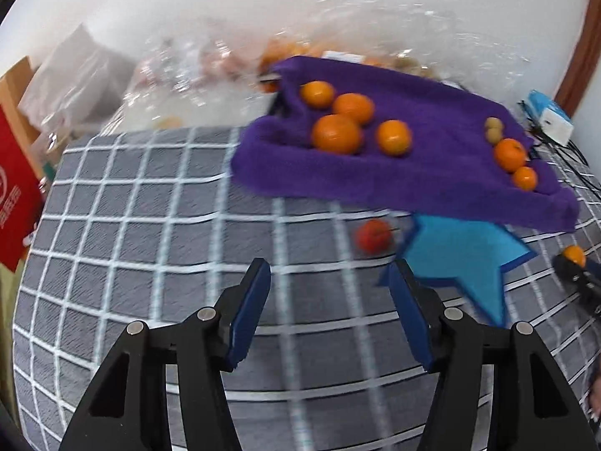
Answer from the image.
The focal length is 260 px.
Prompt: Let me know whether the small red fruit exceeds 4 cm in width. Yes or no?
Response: No

